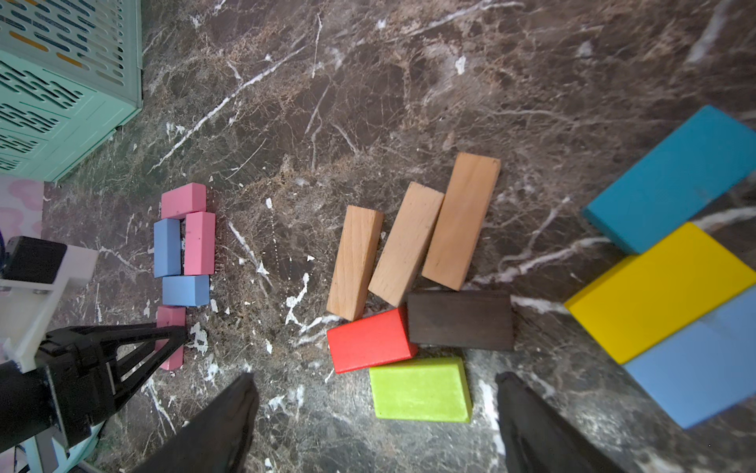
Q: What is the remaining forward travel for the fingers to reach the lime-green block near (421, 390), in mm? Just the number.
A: 45
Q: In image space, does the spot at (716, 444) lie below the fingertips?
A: yes
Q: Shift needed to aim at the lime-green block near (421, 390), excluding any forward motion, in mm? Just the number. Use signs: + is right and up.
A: (28, -64)
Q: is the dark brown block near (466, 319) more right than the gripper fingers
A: yes
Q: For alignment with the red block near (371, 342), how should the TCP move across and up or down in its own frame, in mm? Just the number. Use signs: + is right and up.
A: (-4, -52)
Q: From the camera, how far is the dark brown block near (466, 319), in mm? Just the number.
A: 154
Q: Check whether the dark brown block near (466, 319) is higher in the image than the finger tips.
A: yes
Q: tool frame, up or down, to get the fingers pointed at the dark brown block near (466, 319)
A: down
